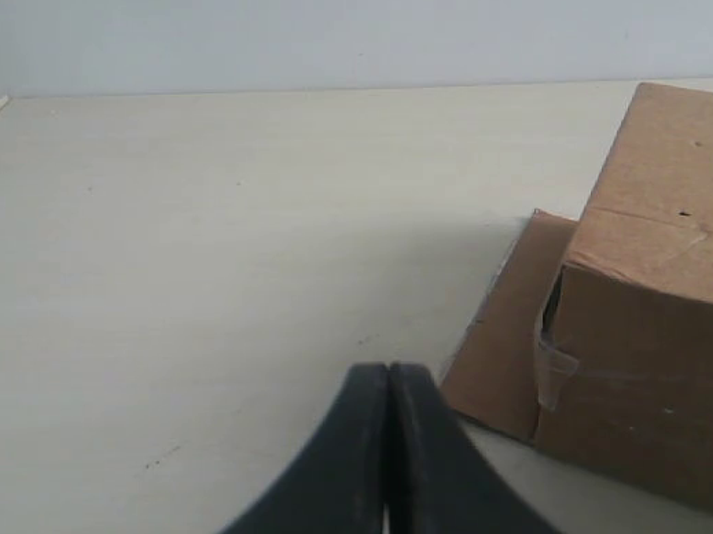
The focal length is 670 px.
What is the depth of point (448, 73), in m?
0.664
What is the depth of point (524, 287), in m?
0.416
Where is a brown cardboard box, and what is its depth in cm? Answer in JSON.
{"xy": [682, 361], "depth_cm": 26.4}
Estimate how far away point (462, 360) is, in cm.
36.7
